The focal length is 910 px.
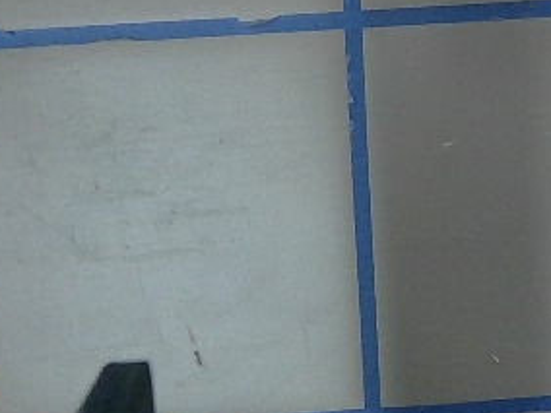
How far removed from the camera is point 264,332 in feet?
1.766

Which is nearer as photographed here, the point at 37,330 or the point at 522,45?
the point at 522,45

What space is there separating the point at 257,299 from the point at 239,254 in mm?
29

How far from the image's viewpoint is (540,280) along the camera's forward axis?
0.522m

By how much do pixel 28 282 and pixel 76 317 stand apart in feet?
0.111

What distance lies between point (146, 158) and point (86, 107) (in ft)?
0.140

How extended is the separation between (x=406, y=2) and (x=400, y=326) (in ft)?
0.615

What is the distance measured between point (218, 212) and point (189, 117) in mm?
57

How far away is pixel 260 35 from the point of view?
1.633ft

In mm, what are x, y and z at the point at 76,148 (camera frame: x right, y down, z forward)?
(-110, -33, 519)

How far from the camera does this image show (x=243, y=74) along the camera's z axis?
0.503 m

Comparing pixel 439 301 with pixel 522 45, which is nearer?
pixel 522 45

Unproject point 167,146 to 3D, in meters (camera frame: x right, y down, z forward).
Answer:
(-0.060, -0.034, 0.515)

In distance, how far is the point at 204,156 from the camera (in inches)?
20.30

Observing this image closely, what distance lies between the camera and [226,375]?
54.6 centimetres

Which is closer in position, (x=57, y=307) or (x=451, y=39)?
(x=451, y=39)

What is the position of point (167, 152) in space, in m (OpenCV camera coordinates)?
(-0.060, -0.031, 0.516)

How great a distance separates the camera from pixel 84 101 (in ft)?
1.680

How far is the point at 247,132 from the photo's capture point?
1.677ft

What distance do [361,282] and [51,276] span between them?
0.178 meters

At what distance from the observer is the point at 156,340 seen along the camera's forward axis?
21.38 inches
